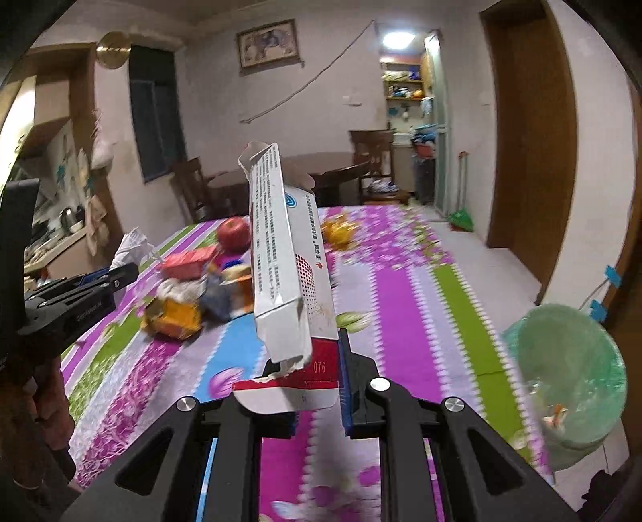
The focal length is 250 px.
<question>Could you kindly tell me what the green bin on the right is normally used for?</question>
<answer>Collecting rubbish</answer>
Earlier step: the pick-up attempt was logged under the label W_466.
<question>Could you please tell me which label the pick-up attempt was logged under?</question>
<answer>W_466</answer>
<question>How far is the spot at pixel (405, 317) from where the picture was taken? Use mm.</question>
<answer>288 mm</answer>
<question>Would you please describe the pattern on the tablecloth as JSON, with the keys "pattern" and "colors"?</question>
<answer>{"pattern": "stripes with floral designs", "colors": ["purple", "green", "white", "blue"]}</answer>
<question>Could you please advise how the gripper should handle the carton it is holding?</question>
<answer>Hold it gently but securely, since thin cardboard can easily be crushed.</answer>
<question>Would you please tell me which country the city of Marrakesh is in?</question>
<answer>Marrakesh is in Morocco.</answer>
